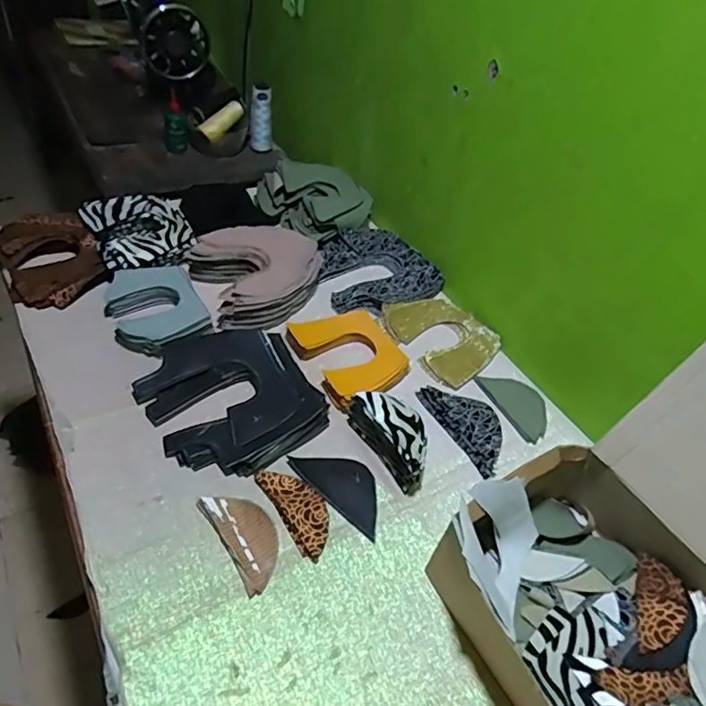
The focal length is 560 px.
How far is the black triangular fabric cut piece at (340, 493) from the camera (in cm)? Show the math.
Edges: (287, 458), (375, 538)
Actual span ≈ 13.7 cm
Span in the image = √((375 − 287)² + (538 − 458)²) = 119 px
Distance from the camera = focal length × actual span / span in the image = 560 × 13.7 / 119 = 64.5 cm
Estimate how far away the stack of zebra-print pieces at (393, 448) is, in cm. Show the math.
Edges: (351, 397), (421, 485)
Actual span ≈ 13.4 cm
Span in the image = √((421 − 351)² + (485 − 397)²) = 112 px
Distance from the camera = focal length × actual span / span in the image = 560 × 13.4 / 112 = 67.0 cm
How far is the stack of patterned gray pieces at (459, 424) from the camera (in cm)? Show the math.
Edges: (421, 387), (494, 475)
Actual span ≈ 14.8 cm
Span in the image = √((494 − 421)² + (475 − 387)²) = 114 px
Distance from the camera = focal length × actual span / span in the image = 560 × 14.8 / 114 = 72.7 cm
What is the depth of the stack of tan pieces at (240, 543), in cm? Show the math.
Edges: (205, 497), (260, 594)
Actual span ≈ 11.7 cm
Span in the image = √((260 − 205)² + (594 − 497)²) = 112 px
Distance from the camera = focal length × actual span / span in the image = 560 × 11.7 / 112 = 58.5 cm
